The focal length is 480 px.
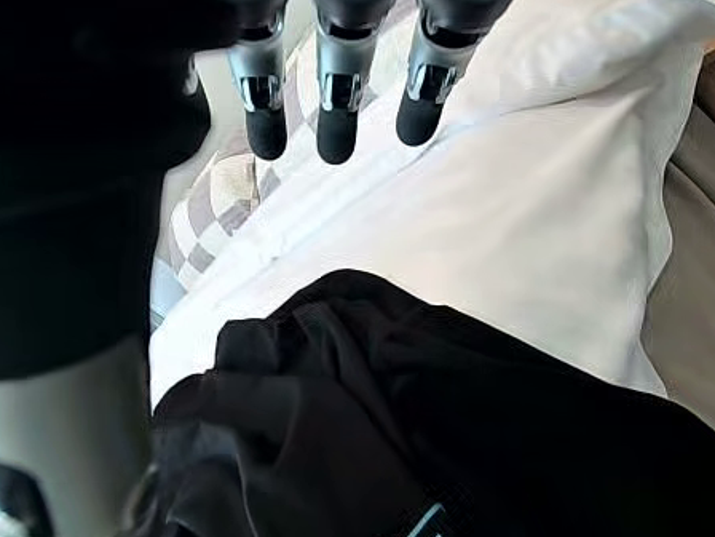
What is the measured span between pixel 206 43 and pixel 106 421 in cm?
5.1

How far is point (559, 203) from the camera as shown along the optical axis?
1.252ft

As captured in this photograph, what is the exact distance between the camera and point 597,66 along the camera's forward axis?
0.44 m

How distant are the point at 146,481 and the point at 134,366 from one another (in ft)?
0.08

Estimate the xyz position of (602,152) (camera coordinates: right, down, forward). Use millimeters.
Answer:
(190, -91, 400)

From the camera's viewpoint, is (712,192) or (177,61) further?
(712,192)

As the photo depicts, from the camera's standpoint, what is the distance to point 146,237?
59mm

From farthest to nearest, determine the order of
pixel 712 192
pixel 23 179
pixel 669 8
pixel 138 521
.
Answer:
pixel 712 192
pixel 669 8
pixel 138 521
pixel 23 179

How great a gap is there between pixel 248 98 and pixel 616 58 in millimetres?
384

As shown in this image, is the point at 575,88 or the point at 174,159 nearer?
the point at 174,159

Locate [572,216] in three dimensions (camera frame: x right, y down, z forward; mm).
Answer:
(155, -38, 370)

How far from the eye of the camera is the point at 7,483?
0.06 metres

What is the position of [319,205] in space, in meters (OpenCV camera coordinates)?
(-0.052, -0.087, 0.661)

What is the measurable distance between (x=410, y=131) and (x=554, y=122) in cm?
31.4

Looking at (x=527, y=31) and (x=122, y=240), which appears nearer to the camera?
(x=122, y=240)

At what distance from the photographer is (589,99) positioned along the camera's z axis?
1.473 ft

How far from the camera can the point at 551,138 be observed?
0.43 m

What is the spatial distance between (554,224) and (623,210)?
47mm

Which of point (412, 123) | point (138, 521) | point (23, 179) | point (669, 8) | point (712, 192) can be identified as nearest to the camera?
point (23, 179)

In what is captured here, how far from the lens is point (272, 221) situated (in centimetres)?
72.7

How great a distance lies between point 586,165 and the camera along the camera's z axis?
1.293 feet

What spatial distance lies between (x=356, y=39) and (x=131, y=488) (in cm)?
13.2

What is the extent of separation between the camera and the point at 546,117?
0.46 m
